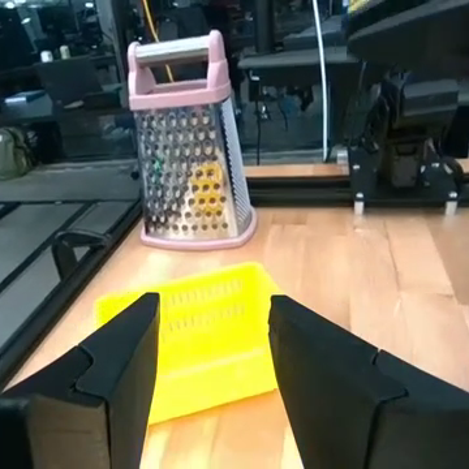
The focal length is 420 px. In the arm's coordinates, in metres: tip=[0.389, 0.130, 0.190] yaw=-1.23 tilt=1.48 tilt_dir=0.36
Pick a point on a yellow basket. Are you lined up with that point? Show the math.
Yellow basket: at (214, 314)
Spot straight below the gripper: below the image
Error right in the image ≈ 0.003 m
Error up in the image ≈ 0.235 m
Image right, in the arm's axes = (cos(yaw), sin(yaw)) = (cos(-1.23), sin(-1.23)) = (0.334, -0.942)
Image up, in the arm's axes = (-sin(yaw), cos(yaw)) = (0.942, 0.334)
Move = error right × image right + error up × image up = 0.003 × (0.334, -0.942) + 0.235 × (0.942, 0.334) = (0.222, 0.076) m
Target = tip + move = (0.389, 0.130) + (0.222, 0.076) = (0.611, 0.206) m
Distance to move = √(0.222² + 0.076²) = 0.235 m
Lined up (within 0.02 m)? 0.235 ≥ 0.02, so no
